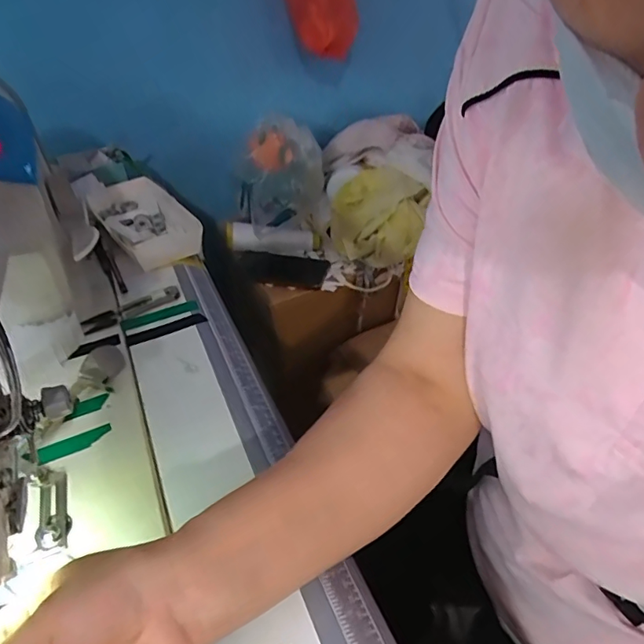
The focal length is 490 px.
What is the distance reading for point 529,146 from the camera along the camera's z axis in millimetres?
244

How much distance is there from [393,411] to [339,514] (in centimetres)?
7.8

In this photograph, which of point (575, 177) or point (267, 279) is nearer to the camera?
point (575, 177)

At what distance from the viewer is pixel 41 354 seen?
43.7cm

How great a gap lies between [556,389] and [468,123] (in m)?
0.15

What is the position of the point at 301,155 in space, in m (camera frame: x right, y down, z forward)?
(-0.035, -0.283, 0.834)

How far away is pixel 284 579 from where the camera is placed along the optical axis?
26.8 centimetres

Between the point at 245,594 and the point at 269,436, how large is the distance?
0.498 ft

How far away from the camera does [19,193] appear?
1.223 feet

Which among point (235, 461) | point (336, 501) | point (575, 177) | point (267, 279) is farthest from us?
point (267, 279)

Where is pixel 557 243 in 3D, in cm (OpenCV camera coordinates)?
(11.8, -3.9, 24.5)

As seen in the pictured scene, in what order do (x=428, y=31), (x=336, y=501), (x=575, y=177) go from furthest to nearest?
(x=428, y=31), (x=336, y=501), (x=575, y=177)

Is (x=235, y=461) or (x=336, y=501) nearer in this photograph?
(x=336, y=501)

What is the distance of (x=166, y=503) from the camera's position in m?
0.35

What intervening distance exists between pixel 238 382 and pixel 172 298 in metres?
0.14

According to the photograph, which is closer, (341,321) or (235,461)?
(235,461)

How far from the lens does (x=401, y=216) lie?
815 mm

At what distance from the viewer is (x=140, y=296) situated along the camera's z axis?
0.53 m

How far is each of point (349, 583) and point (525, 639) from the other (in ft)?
0.59

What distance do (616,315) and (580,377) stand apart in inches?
1.41

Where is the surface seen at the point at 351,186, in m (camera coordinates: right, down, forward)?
(0.052, -0.238, 0.863)

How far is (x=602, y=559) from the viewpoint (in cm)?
26.6

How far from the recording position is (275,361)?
2.831 feet
